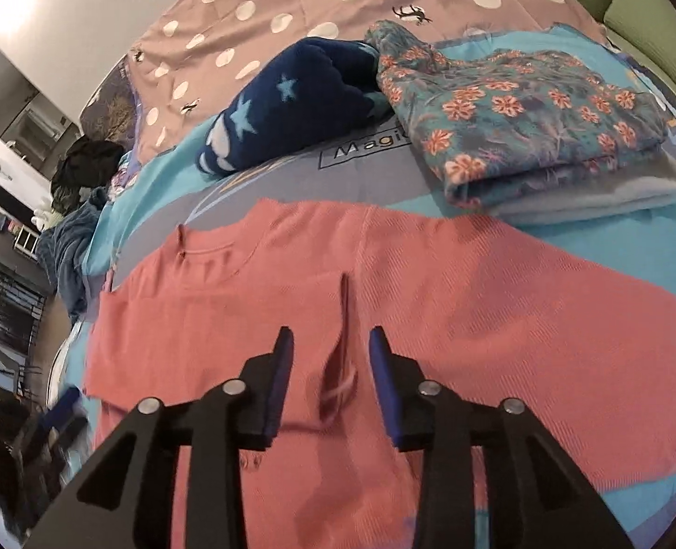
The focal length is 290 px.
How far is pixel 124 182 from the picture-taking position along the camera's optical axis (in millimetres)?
731

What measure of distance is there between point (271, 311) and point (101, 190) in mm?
1064

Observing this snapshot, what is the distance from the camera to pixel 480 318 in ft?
0.426

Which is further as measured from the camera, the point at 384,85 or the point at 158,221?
the point at 158,221

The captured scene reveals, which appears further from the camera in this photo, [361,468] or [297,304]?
[297,304]

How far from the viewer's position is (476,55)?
1.124ft

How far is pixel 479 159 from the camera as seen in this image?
12.3 cm

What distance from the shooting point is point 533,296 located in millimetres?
124

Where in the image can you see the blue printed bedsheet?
(645, 254)

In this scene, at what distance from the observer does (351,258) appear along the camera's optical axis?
6.87 inches

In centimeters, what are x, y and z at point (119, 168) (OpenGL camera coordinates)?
(-82.4, 39.0, -79.6)

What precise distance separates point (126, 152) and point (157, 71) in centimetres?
33.9

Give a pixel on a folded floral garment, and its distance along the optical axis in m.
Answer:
(538, 119), 0.119 m

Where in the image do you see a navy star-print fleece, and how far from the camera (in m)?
(291, 105), 0.232 m

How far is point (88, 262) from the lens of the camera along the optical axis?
2.066ft

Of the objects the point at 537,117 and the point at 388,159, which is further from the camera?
the point at 388,159

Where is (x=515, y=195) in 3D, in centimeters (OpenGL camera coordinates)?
(9.7, 4.2, -13.0)

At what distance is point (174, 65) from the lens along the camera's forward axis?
0.660 meters

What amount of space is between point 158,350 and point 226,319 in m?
0.089

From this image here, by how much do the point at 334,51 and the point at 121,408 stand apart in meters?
0.414
